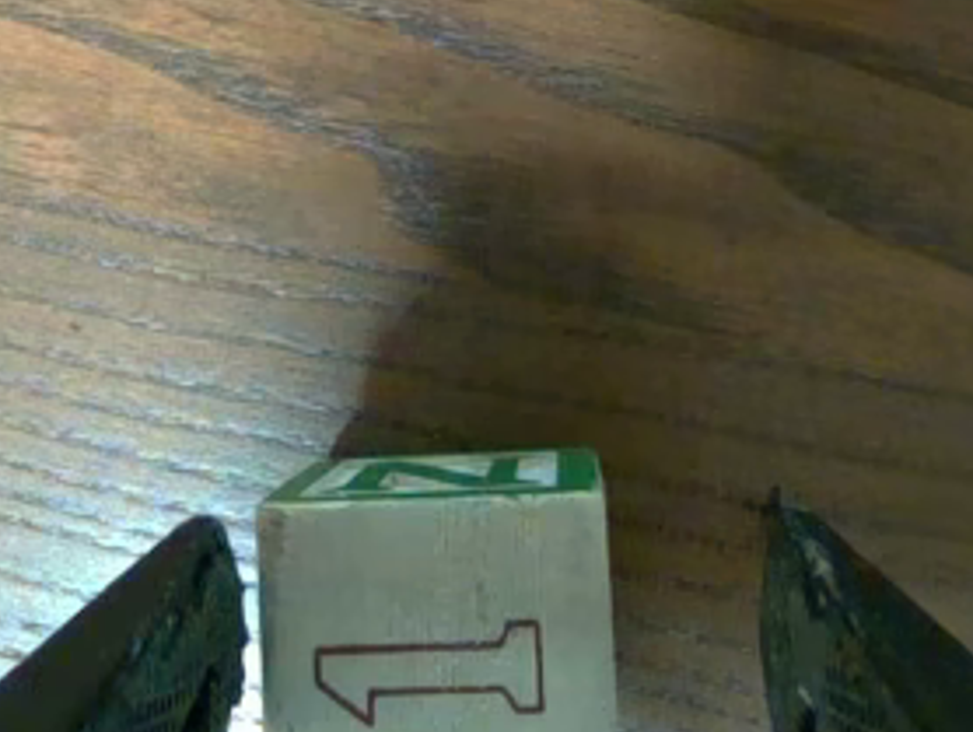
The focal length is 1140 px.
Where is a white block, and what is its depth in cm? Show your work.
Location: (432, 555)
Edge pixels: (265, 652), (612, 639)
Size in pixels = √((612 − 265)² + (652 − 639)²) = 347 px
True size ≈ 2.8 cm
Depth = focal length × true size ÷ size in pixels = 1140 × 2.8 ÷ 347 = 9.2 cm
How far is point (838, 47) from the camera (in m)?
0.126
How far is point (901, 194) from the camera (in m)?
0.124
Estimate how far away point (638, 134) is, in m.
0.126
